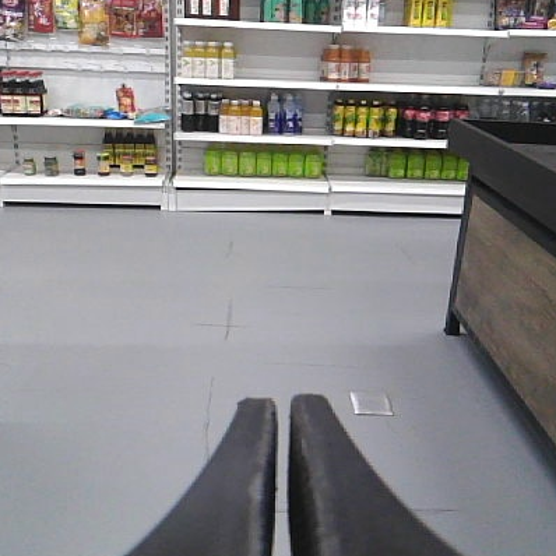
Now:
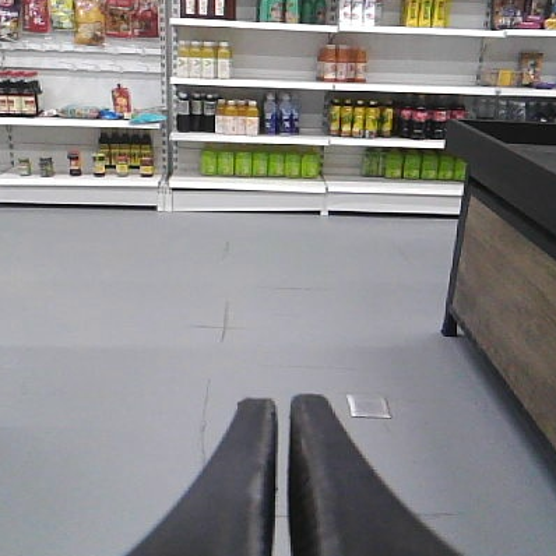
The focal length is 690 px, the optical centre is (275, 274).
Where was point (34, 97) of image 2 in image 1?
[39, 96]
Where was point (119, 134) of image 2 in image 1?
[123, 134]
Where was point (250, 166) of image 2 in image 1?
[254, 166]
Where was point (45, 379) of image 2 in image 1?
[50, 376]
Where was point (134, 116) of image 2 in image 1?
[139, 116]
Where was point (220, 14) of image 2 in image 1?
[224, 14]
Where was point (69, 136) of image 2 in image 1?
[73, 135]
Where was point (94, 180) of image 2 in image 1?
[98, 180]
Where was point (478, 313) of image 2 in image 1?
[480, 312]
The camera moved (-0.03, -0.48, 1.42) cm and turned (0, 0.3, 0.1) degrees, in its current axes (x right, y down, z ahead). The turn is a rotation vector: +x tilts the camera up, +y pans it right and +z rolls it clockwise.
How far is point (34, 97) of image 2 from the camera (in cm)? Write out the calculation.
In image 1: (39, 96)
Lens distortion: small
With the camera's turn undone = (39, 96) rotated by (0, -0.3, -0.1) degrees = (35, 96)
Shift in x = 35 - 34 = 1 px, too small to triangulate
Depth: about 380.9 cm
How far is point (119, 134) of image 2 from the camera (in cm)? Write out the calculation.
In image 1: (123, 134)
Lens distortion: small
With the camera's turn undone = (123, 134) rotated by (0, -0.3, -0.1) degrees = (119, 134)
Shift in x = 119 - 119 = 0 px, too small to triangulate
Depth: about 406.3 cm
